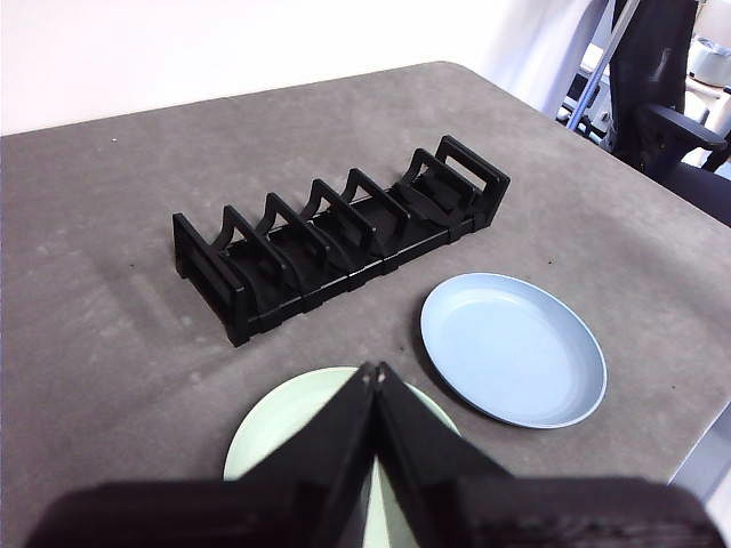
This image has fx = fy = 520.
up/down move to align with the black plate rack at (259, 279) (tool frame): down 116 mm
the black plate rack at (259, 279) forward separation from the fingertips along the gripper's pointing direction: 375 mm
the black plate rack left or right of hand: left
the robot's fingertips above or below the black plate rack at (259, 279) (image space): below
